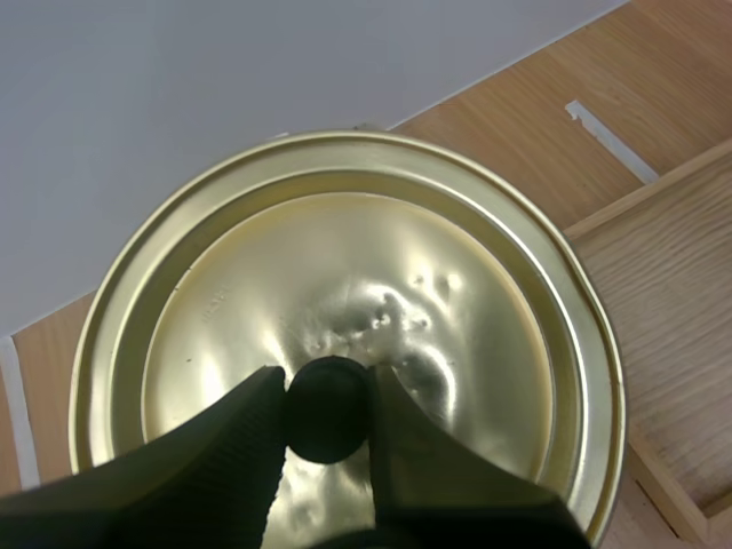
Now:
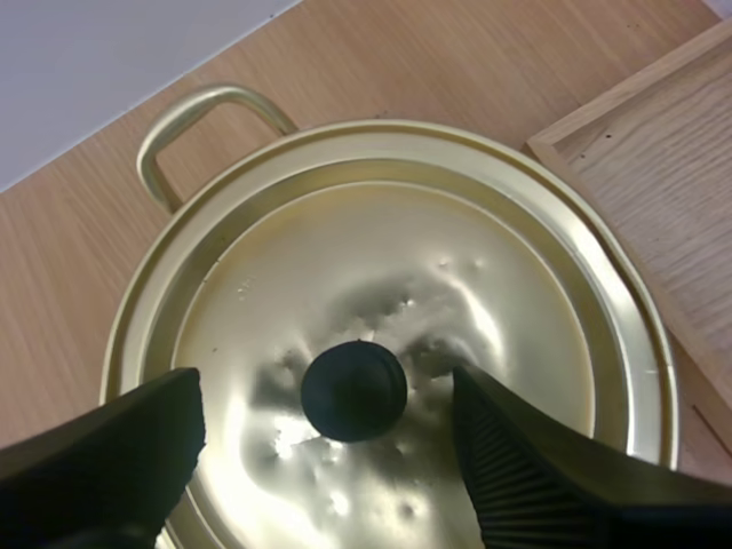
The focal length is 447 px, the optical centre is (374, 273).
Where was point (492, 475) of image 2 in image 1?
on the gripper
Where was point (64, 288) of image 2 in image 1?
hidden
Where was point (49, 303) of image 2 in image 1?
hidden
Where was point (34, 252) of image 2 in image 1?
hidden
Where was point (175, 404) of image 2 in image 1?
on the gripper
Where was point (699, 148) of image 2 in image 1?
[630, 276]
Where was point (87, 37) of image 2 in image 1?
[180, 176]
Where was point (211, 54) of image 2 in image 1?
hidden
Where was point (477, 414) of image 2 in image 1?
on the gripper
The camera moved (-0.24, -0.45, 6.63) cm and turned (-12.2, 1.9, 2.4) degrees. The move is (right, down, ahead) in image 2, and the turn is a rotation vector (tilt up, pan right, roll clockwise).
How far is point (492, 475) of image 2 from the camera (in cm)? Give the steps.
In image 1: it moves with the camera, so can't triangulate
Estimated depth ~ 8.7 cm
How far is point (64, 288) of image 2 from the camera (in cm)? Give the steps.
In image 1: hidden, so can't triangulate
Estimated depth ~ 23.5 cm
